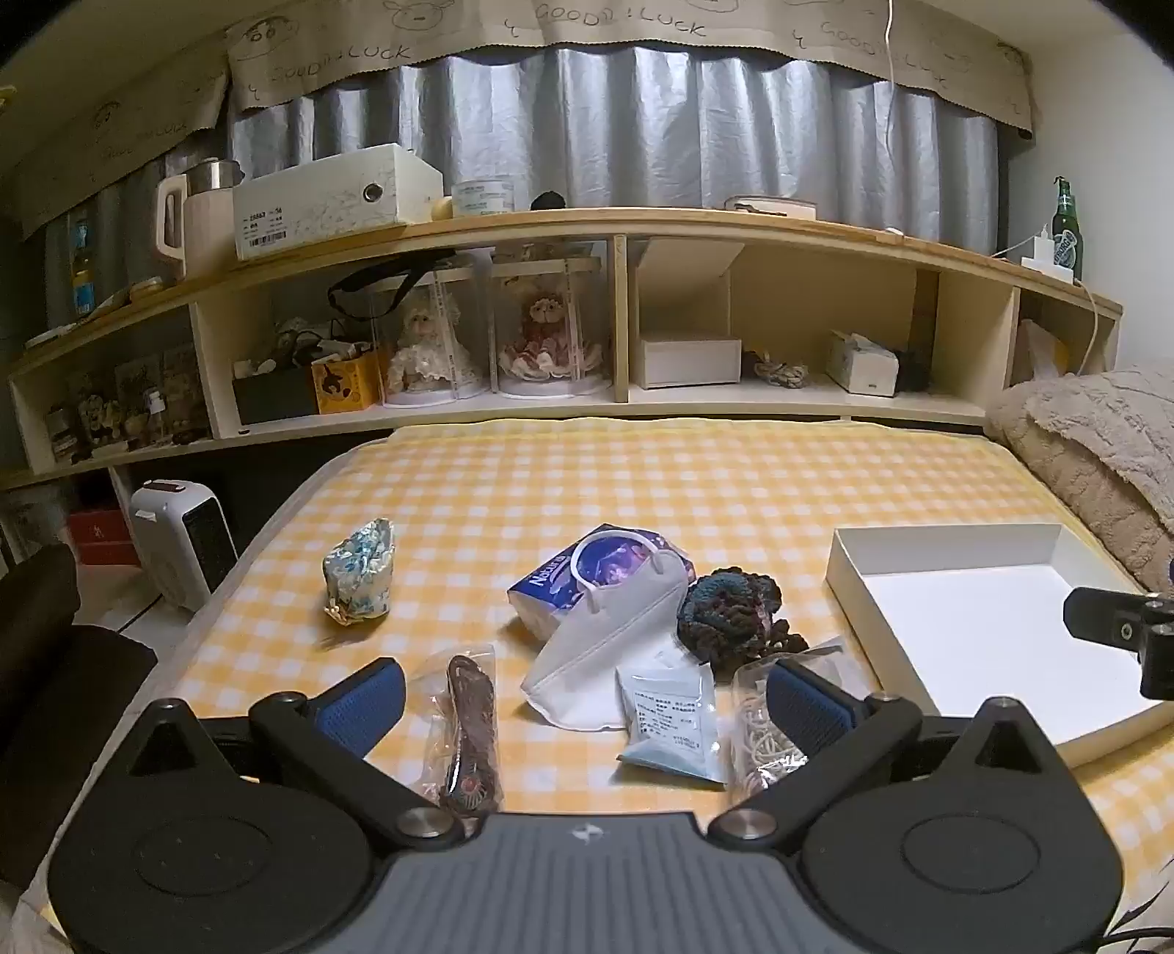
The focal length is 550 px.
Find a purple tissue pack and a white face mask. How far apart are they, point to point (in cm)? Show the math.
Purple tissue pack: at (544, 594), depth ~ 39.5 cm
White face mask: at (625, 624), depth ~ 38.6 cm
Offset in the image plane ~ 6.2 cm
Depth offset = 39.5 - 38.6 = 0.9 cm
Straight-line distance = sqrt(offset in the image plane**2 + depth offset**2) = sqrt(6.2**2 + 0.9**2) = 6.3 cm
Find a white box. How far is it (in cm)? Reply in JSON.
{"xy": [376, 187], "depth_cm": 58.0}
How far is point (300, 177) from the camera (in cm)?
55.8
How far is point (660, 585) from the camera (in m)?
0.402
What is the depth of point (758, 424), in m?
0.759
